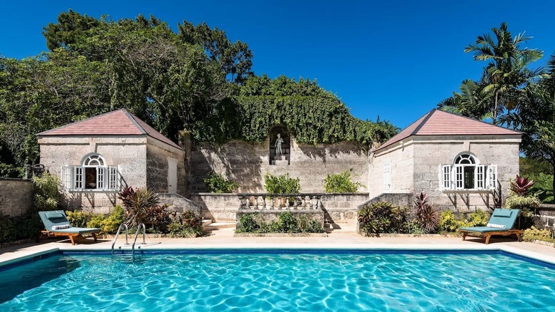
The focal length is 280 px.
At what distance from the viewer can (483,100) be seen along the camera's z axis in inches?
615

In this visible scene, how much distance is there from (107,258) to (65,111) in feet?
39.5

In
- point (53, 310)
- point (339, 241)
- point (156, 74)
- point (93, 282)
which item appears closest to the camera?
point (53, 310)

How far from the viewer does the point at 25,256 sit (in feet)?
24.5

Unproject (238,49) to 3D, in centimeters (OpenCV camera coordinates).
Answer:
(-439, -1204, 3134)

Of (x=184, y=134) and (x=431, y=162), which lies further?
(x=184, y=134)

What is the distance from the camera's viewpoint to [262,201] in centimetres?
1292

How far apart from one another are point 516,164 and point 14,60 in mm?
25675

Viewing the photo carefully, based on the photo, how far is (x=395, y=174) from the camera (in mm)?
13141

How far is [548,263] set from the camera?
706cm

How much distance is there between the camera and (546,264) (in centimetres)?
712

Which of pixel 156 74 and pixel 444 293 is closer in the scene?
pixel 444 293

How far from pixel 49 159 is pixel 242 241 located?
8593mm

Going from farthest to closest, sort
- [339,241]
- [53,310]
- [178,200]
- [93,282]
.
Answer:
[178,200] → [339,241] → [93,282] → [53,310]

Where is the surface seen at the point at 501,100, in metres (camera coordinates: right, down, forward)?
(12.24, -3.04, 15.10)

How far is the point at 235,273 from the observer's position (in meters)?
6.95

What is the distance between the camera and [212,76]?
17375 millimetres

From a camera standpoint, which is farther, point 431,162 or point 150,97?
point 150,97

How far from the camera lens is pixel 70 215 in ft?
34.2

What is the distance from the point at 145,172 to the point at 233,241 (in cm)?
480

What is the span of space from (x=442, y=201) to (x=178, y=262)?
10074mm

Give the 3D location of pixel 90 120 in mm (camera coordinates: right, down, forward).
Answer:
(-8132, -1528, 12016)

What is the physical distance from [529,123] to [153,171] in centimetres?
1868
